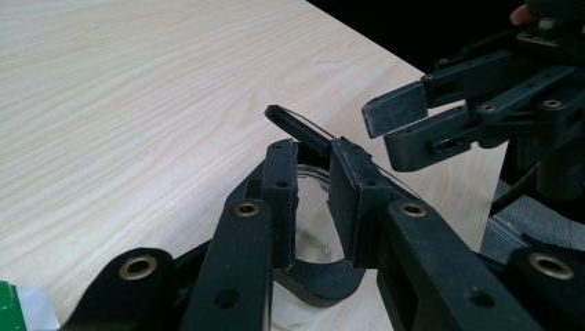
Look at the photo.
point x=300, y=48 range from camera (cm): 40.1
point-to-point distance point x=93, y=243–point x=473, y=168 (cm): 37.4
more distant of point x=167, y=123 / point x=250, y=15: point x=250, y=15
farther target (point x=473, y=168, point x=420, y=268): point x=473, y=168
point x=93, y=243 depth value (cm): 19.2
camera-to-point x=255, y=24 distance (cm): 41.1
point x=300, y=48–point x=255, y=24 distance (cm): 7.2
